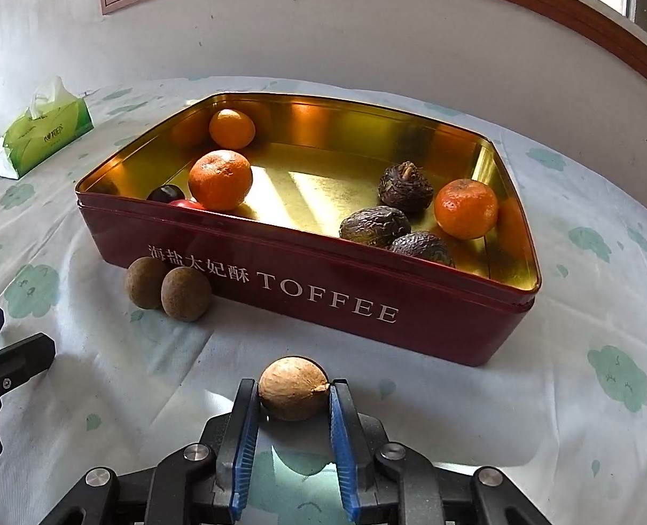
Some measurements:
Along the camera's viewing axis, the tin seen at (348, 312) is 0.137 metres out.
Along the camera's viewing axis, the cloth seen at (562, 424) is 0.115 metres out.
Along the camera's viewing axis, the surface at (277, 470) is 0.100 metres out.
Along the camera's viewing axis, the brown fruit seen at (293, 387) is 0.105 metres out.
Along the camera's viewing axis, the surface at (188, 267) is 0.142 metres out.
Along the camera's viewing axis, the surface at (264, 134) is 0.282 metres out.
